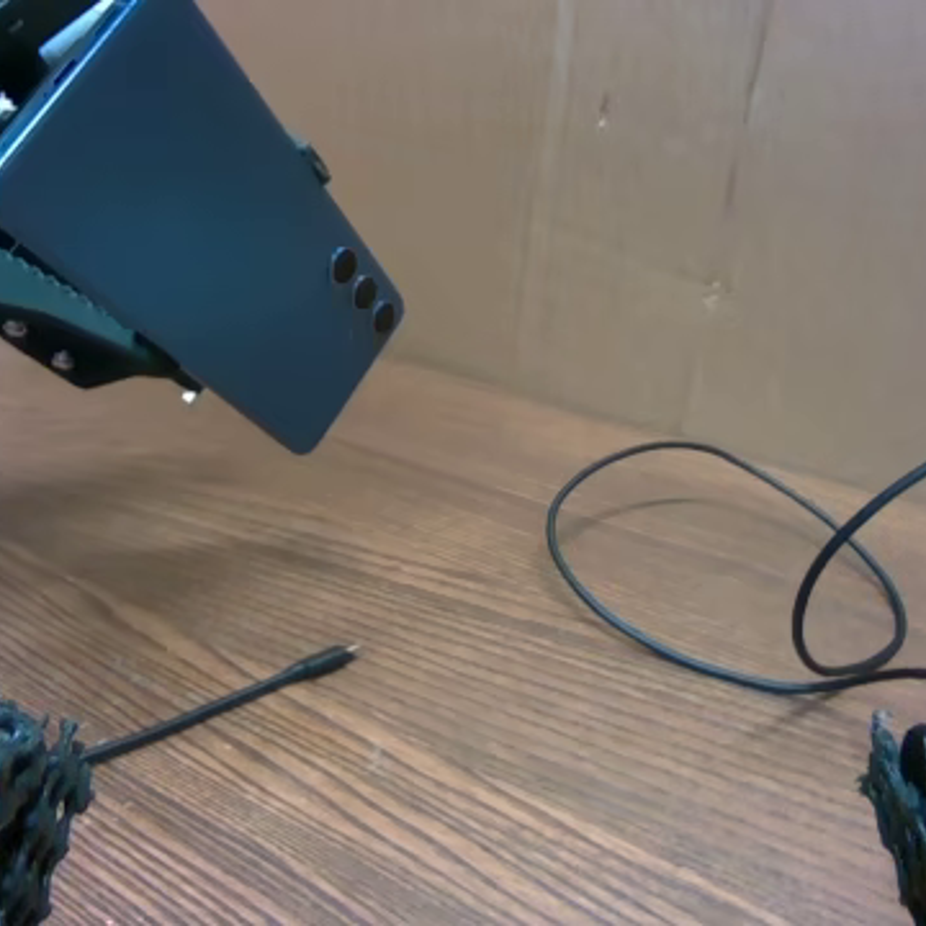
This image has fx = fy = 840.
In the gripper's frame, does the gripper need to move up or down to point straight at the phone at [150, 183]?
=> up
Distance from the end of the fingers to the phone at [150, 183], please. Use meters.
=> ~0.194 metres
